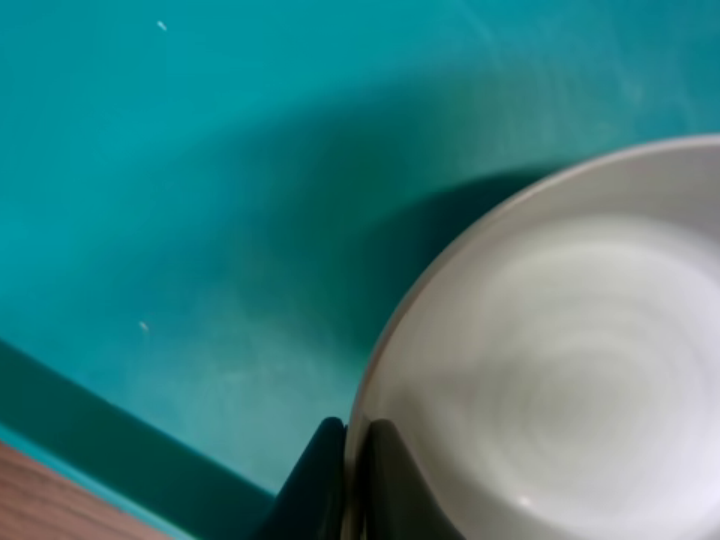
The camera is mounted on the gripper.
In this image, the depth of the pale bowl at pixel x=584, y=345 is roughly 11.0 cm.
The photo places pixel x=576, y=74 at a depth of 11.0 cm.
Pixel x=531, y=303 appears at a camera distance of 10.9 cm.
Comparing how far pixel x=654, y=441 and pixel x=108, y=414 are from the camera, the farther is pixel x=108, y=414.
From where the picture was taken, pixel x=614, y=414 is about 11.2 cm away.
Measured from the camera, pixel x=183, y=284 is 12.6 cm away.
Pixel x=401, y=35 sits 11.2 cm from the camera.
